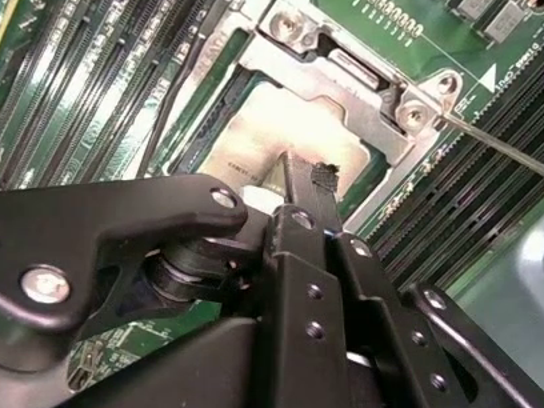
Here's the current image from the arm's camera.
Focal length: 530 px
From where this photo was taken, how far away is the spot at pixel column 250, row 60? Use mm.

Approx. 142 mm.

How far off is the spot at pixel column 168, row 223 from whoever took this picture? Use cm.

Approx. 9.7 cm.

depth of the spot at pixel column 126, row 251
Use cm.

Approx. 9.1 cm.

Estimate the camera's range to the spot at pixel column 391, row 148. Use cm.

Approx. 15.8 cm.

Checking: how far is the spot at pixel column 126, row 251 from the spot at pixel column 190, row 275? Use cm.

Approx. 2.0 cm.

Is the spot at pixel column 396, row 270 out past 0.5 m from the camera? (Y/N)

N.

